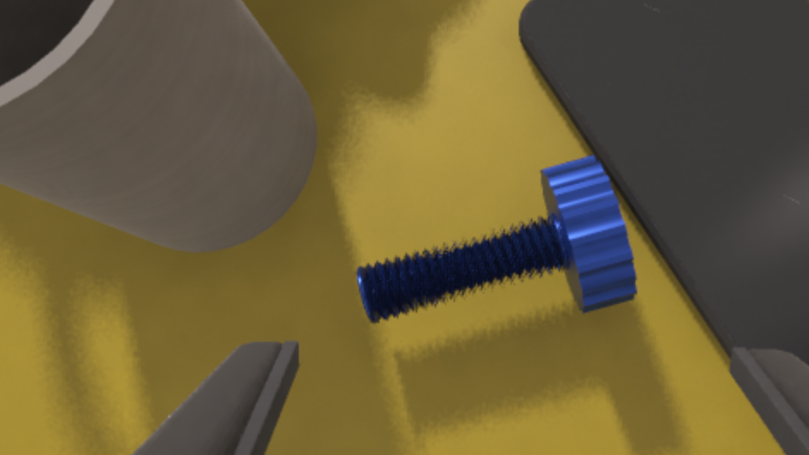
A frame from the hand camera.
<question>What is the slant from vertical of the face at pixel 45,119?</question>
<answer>Approx. 0 degrees</answer>
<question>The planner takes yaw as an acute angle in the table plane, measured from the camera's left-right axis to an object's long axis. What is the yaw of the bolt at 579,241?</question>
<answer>Approx. 14 degrees</answer>
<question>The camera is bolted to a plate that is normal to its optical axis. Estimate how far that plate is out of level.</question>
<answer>Approx. 14 degrees</answer>
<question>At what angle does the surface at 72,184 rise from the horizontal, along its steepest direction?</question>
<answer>Approx. 90 degrees</answer>
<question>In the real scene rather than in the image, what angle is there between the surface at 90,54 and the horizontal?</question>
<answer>Approx. 90 degrees</answer>
